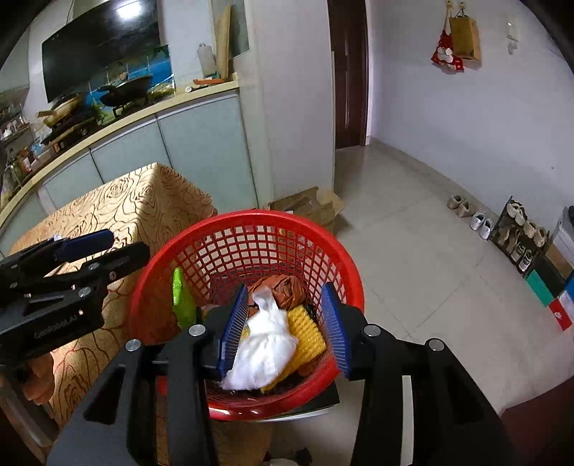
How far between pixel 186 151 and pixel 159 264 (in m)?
0.881

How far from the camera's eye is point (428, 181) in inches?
59.10

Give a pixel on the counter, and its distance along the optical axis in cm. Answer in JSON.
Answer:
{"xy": [151, 111], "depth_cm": 70.9}

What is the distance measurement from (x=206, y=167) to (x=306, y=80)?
0.622 m

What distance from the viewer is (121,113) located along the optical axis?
819 mm

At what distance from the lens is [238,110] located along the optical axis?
887 millimetres

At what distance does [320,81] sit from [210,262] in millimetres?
798

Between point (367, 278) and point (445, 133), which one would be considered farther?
point (445, 133)

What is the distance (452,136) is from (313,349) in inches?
70.60

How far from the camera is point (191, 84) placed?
1104mm

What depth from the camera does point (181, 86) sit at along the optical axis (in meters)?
1.082

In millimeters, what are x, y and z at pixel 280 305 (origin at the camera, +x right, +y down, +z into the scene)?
(-5, 70, 215)

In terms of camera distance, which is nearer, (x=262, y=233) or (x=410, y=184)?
(x=262, y=233)

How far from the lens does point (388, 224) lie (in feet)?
3.907

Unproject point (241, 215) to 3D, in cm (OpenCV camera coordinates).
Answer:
(-4.9, -2.2, 24.5)

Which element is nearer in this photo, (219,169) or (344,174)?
(219,169)

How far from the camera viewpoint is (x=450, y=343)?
0.648 meters

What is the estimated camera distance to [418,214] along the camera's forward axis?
1.226m

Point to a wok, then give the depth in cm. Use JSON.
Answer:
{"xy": [126, 90], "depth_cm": 68.1}
